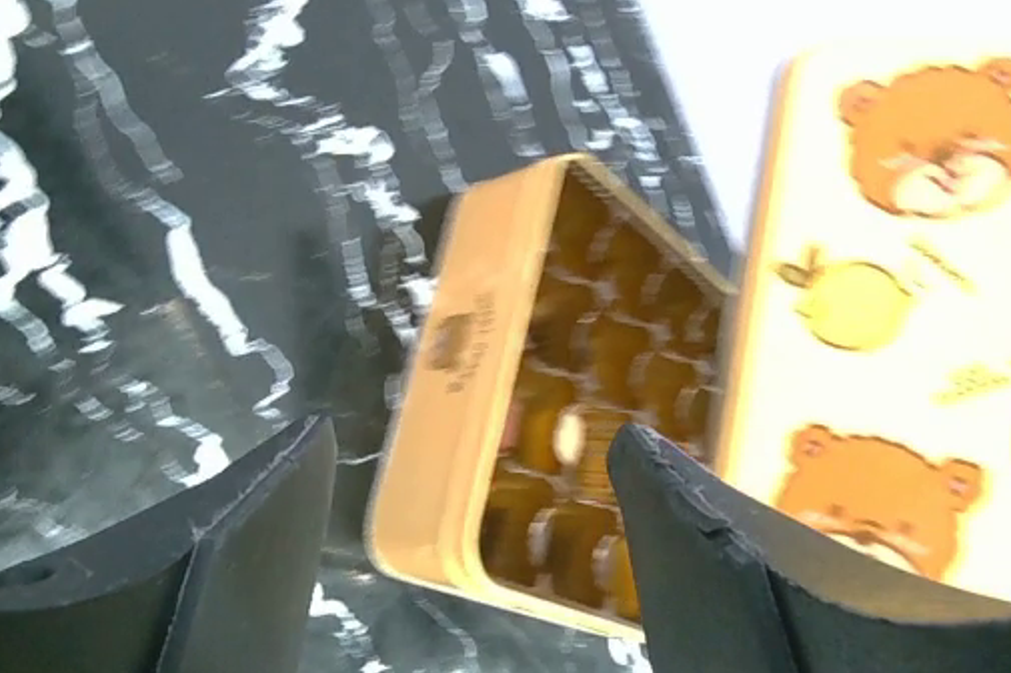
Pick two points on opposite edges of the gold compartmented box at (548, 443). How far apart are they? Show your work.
Physical span ≈ 18.3 cm
Edge pixels: (503, 608), (621, 185)
Apparent span = √((621 - 503)² + (608 - 185)²) = 439 px
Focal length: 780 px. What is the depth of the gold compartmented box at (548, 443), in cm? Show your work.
Depth = focal length × physical span / apparent span = 780 × 18.3 / 439 = 32.5 cm
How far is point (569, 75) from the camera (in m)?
0.423
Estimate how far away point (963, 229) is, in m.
0.249
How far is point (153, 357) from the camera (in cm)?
25.2
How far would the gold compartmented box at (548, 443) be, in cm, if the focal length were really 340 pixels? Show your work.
Depth = focal length × physical span / apparent span = 340 × 18.3 / 439 = 14.2 cm
